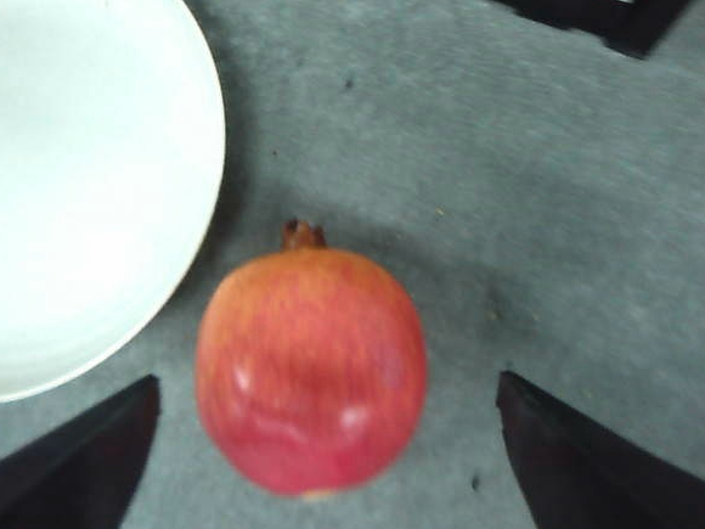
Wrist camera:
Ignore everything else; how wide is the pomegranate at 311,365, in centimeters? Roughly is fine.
Around 7 cm.
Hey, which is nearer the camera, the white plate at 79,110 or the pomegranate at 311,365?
The pomegranate.
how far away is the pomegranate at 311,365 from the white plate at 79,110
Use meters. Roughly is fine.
Around 0.17 m.
